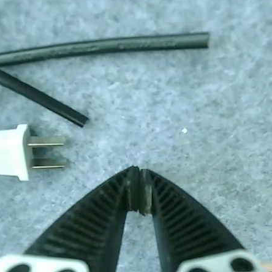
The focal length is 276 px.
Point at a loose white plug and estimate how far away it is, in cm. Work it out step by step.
Pixel: (1, 152)
Edge pixels: (11, 129), (11, 176)
Span in pixels = 176 − 129 = 47 px
Actual span ≈ 2.0 cm
Distance = focal length × actual span / span in pixels = 276 × 2.0 / 47 = 11.7 cm
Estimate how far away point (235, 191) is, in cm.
13.7
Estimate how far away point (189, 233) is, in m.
0.09
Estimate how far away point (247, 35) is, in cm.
10.1
